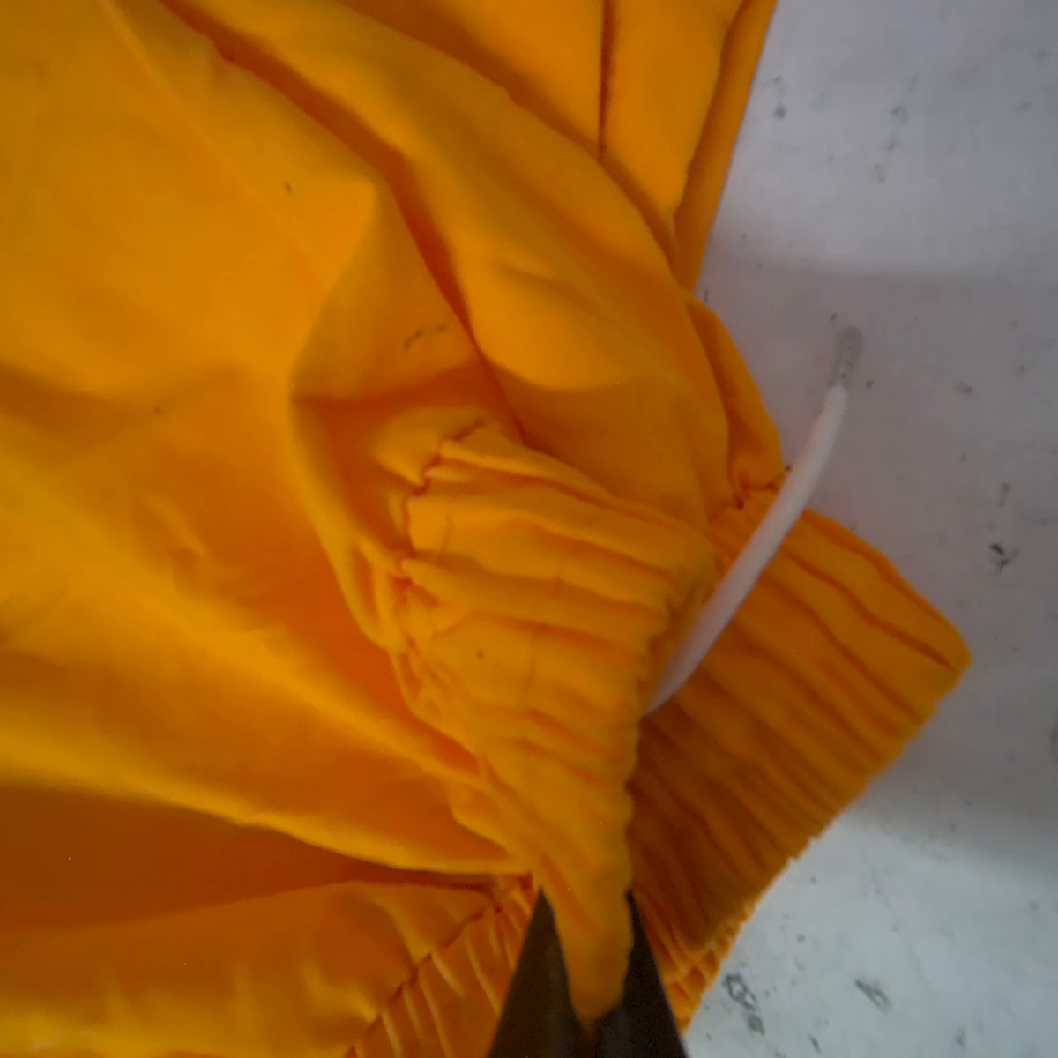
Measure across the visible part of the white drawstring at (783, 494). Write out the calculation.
Actual size ≈ 6.5 cm
Edges: (688, 678), (861, 346)
Apparent size = √((861 − 688)² + (678 − 346)²) = 374 px
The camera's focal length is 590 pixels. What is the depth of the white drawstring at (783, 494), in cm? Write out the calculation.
Distance from the camera = focal length × actual size ÷ apparent size = 590 × 6.5 ÷ 374 = 10.3 cm
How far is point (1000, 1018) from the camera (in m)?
0.112
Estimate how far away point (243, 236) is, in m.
0.123
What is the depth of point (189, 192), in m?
0.125
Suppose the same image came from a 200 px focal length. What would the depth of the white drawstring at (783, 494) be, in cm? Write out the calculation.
Distance from the camera = focal length × actual size ÷ apparent size = 200 × 6.5 ÷ 374 = 3.5 cm
